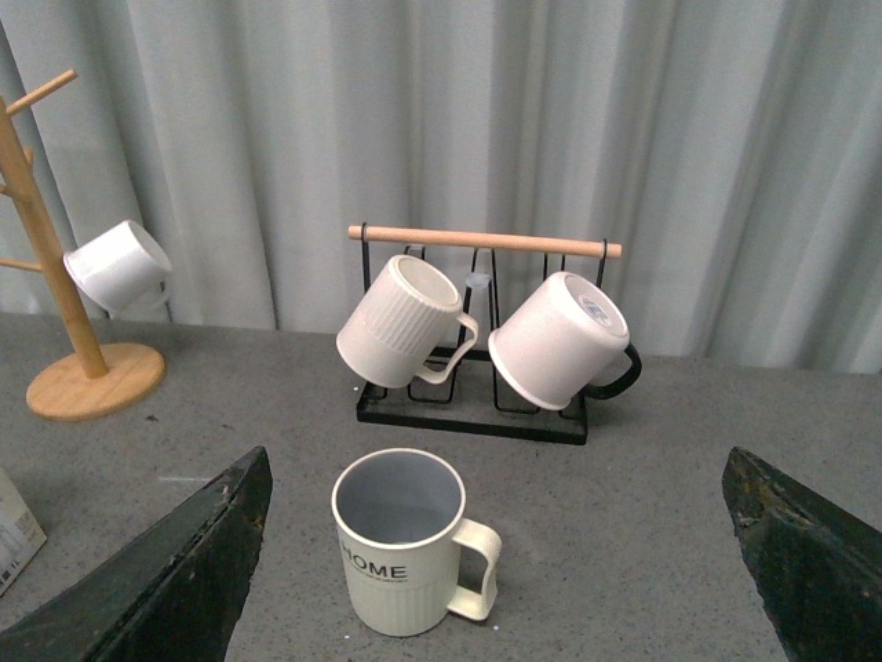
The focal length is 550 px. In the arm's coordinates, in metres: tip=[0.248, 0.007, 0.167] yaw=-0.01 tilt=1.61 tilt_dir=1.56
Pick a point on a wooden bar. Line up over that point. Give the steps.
Wooden bar: at (400, 235)
Spot straight below the gripper: below the picture
Error right in the picture ~ -0.050 m
Error up in the picture ~ 0.419 m
Picture right, in the arm's axes = (cos(yaw), sin(yaw)) = (cos(-0.01), sin(-0.01)) = (1.000, -0.010)
Picture up, in the arm's axes = (-sin(yaw), cos(yaw)) = (0.010, 1.000)
Move = error right * picture right + error up * picture up = -0.050 * (1.000, -0.010) + 0.419 * (0.010, 1.000) = (-0.046, 0.419) m
Goal = tip + move = (0.248, 0.007) + (-0.046, 0.419) = (0.202, 0.426) m
Distance to move = sqrt((-0.046)**2 + 0.419**2) = 0.422 m
Lined up to begin with (within 0.02 m)? 0.422 >= 0.02, so no
